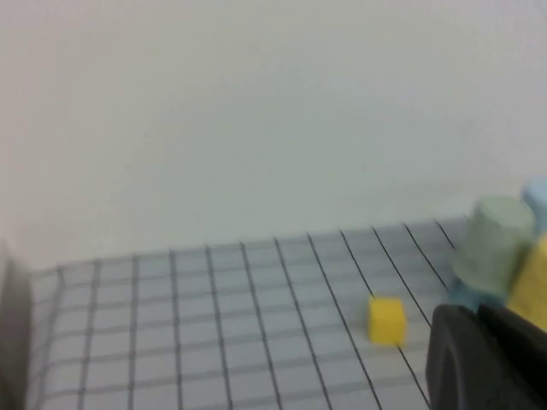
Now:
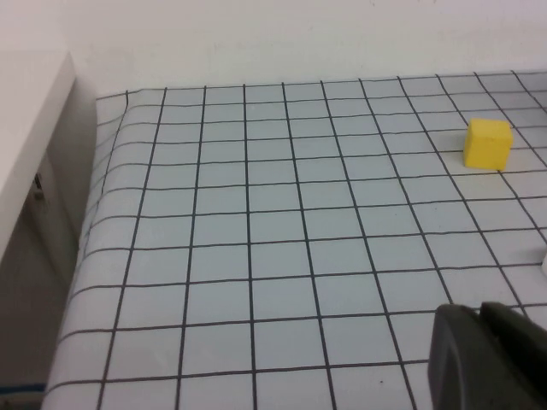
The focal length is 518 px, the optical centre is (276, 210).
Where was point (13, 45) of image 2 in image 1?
out of view
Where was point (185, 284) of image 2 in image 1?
out of view
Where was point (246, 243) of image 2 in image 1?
out of view
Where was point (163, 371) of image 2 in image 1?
out of view
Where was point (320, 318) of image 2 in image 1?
out of view
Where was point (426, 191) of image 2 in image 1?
[338, 373]
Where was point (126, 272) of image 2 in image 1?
out of view
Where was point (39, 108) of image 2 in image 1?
out of view
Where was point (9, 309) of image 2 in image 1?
out of view
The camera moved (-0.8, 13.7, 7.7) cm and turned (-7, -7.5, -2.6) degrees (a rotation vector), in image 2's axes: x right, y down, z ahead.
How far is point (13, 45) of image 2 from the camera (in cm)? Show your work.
Match in image 1: out of view, so can't triangulate
Depth ≈ 65.8 cm
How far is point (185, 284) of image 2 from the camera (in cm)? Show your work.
Match in image 1: out of view, so can't triangulate
Depth ≈ 43.1 cm
